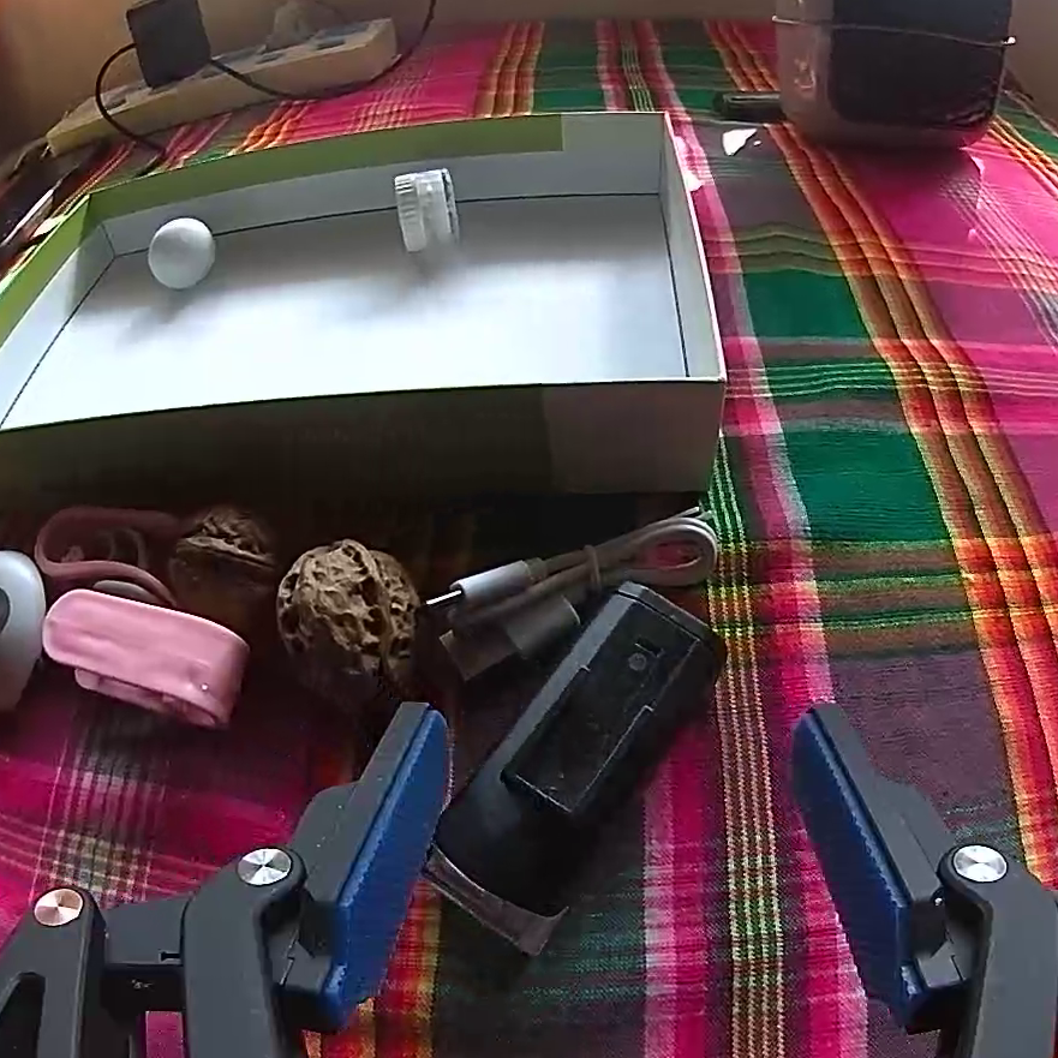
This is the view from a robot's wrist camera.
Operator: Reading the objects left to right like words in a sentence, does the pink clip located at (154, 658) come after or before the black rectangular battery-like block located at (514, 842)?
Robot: Before
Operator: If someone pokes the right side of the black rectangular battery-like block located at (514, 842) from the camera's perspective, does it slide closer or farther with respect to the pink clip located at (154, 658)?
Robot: Closer
